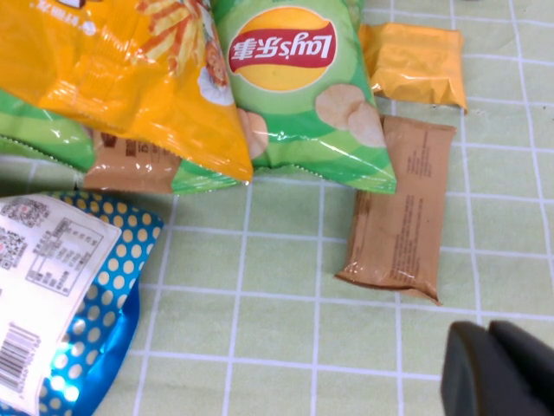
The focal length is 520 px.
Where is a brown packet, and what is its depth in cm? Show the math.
Position in the image: (396, 229)
Endpoints: (357, 194), (443, 215)
Span in pixels = sqrt((443 - 357)**2 + (215 - 194)**2) = 89 px
True span ~ 5.4 cm
Distance = focal length * true span / span in pixels = 520 * 5.4 / 89 = 31.6 cm
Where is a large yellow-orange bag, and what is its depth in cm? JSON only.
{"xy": [133, 68], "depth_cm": 26.3}
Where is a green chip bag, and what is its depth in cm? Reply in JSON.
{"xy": [305, 99], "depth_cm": 32.1}
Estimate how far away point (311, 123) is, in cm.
31.8
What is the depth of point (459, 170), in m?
0.360
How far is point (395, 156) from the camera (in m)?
0.344
